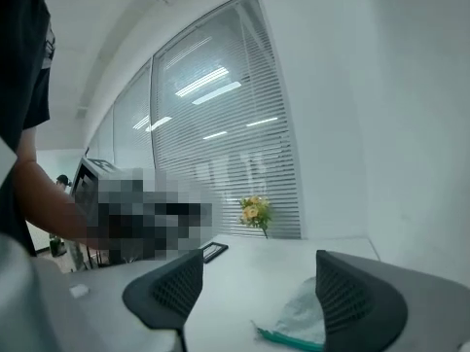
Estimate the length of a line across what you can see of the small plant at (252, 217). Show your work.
Physical size ~ 14.3 cm
Endpoints: (240, 217), (270, 217)
Apparent size = 270 - 240 = 30 px
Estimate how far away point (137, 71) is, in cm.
114.0
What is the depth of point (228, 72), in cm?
76.5
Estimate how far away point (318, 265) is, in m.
0.084
